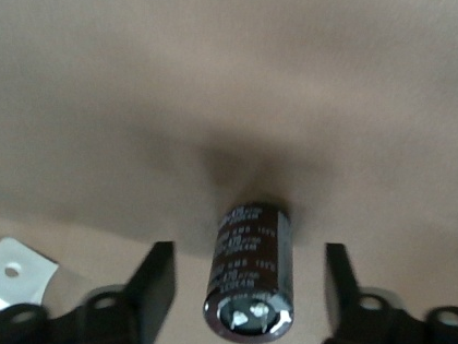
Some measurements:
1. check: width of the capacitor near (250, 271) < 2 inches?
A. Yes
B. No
A.
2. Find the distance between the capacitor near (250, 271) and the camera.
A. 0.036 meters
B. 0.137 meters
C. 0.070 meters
B.
